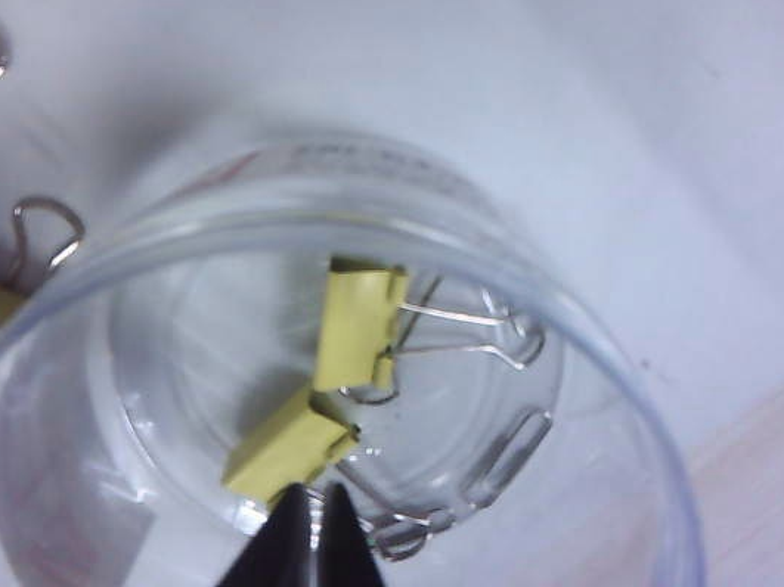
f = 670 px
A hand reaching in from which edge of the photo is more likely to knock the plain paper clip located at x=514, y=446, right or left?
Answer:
right
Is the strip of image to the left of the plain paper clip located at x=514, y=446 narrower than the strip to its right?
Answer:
no
